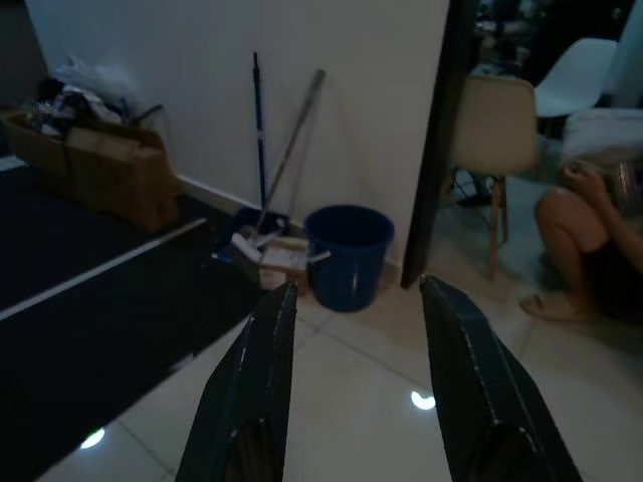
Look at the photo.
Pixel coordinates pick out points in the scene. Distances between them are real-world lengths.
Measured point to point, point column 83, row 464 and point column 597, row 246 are 1364 mm apart.
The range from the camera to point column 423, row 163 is 1157 mm.
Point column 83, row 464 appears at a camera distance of 872 mm.
